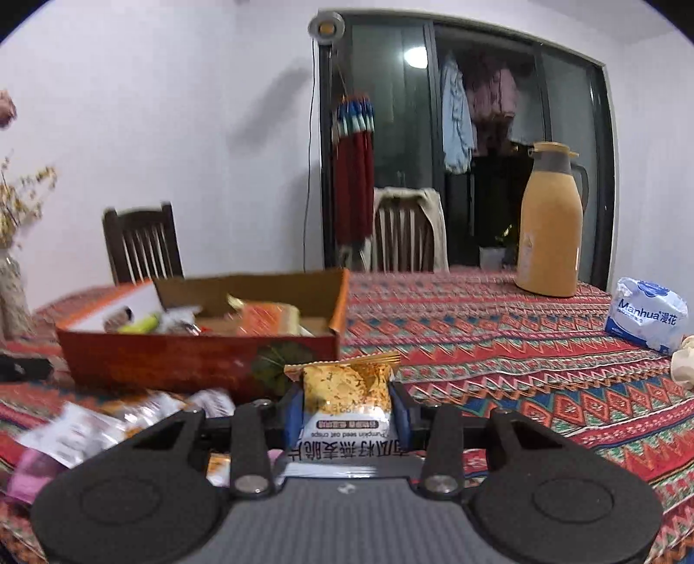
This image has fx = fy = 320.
From the viewpoint of this photo, the spot at pixel (343, 132) is 4.6 ft away.
The range from the camera to the spot at pixel (424, 239) is 5.5 ft.
The segment joining the spot at pixel (424, 239) and the spot at pixel (343, 132) has a length of 2.3 ft.
Out of the spot at pixel (433, 125) and the spot at pixel (465, 83), the one further from the camera is the spot at pixel (465, 83).
The straight-line distance between the spot at pixel (465, 83) and the spot at pixel (145, 336) is 10.3 ft.
